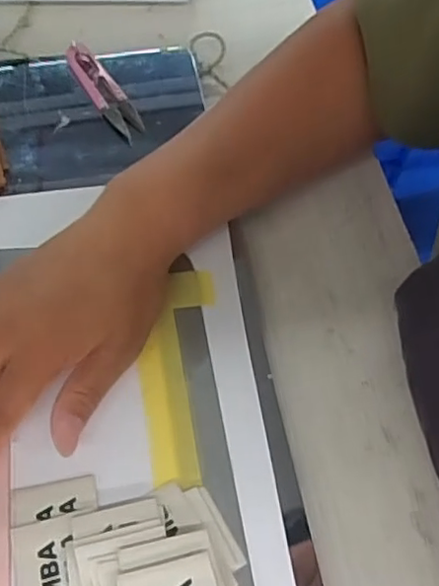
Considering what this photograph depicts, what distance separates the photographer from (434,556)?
0.977ft

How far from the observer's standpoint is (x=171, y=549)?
0.846ft

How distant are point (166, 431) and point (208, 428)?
0.072ft

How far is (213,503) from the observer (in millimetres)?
285

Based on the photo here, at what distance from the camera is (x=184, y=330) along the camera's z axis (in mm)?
342

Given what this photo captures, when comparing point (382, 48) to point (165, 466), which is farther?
point (382, 48)

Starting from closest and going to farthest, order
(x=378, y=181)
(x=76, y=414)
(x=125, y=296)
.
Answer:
(x=76, y=414) → (x=125, y=296) → (x=378, y=181)

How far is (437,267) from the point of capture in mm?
268

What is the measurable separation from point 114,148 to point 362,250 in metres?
0.180

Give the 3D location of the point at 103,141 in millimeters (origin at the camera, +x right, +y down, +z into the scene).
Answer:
(-82, -103, 423)

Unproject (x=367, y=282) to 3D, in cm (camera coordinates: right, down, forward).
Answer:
(9.1, -0.5, 38.8)

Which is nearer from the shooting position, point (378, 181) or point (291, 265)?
point (291, 265)

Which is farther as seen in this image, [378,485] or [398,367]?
[398,367]

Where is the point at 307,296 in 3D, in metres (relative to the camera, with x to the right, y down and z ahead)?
(0.053, 0.004, 0.380)

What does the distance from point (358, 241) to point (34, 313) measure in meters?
0.217

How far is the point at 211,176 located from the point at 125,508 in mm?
182

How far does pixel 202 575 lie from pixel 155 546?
0.025 meters

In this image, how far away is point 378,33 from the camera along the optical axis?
0.370 m

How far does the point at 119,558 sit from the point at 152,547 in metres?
0.015

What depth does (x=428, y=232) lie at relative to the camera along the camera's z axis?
0.624 meters

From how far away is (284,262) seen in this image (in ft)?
1.283

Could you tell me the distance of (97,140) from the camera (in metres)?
0.422

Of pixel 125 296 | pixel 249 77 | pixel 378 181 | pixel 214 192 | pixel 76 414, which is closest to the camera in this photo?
pixel 76 414
